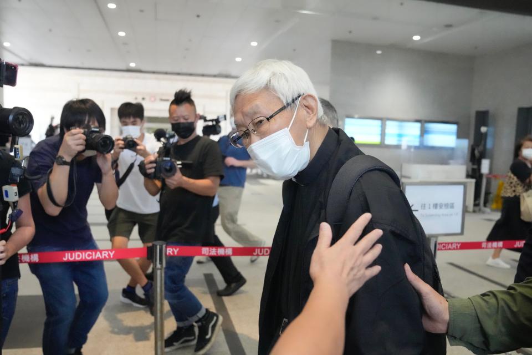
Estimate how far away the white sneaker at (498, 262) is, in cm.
465.2
